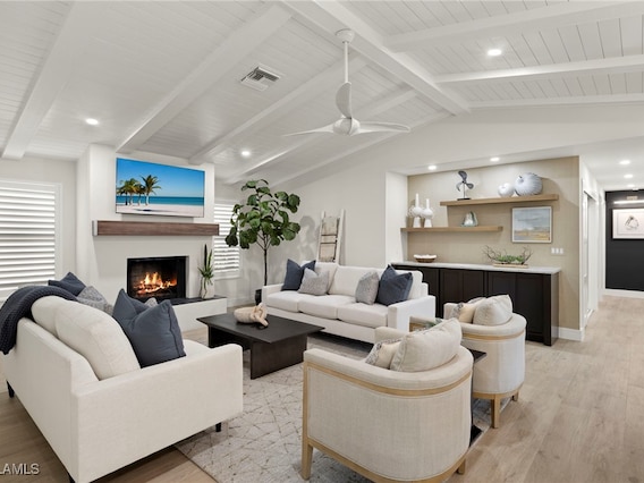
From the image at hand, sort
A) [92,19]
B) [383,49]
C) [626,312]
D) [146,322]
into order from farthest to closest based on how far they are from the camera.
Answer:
1. [626,312]
2. [383,49]
3. [92,19]
4. [146,322]

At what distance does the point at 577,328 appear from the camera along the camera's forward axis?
5.03 meters

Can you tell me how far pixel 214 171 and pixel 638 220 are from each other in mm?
8766

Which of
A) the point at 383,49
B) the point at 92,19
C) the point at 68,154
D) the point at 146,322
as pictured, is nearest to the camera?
the point at 146,322

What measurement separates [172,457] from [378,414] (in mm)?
1418

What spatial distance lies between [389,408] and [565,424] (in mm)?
1852

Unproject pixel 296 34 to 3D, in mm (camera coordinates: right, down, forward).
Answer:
(-227, -1843, 3397)

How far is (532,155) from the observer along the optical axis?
17.0 feet

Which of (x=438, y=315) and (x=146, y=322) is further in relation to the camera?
(x=438, y=315)

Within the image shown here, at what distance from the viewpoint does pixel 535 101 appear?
4719mm

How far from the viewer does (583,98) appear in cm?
440

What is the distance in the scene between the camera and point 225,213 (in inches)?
297

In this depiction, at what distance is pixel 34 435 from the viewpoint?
2.63m

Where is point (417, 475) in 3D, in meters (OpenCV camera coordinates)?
(0.44, 1.08, 1.76)

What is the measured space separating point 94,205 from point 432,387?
4.93m

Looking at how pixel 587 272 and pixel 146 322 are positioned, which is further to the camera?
pixel 587 272

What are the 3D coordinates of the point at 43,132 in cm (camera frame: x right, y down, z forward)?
(-323, -127, 445)

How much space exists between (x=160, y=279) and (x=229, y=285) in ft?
5.59

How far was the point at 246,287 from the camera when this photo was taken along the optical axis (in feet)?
25.7

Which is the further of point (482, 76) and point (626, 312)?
point (626, 312)

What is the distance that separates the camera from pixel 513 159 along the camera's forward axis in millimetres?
5414

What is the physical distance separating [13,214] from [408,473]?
5.50m

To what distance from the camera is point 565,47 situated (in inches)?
129
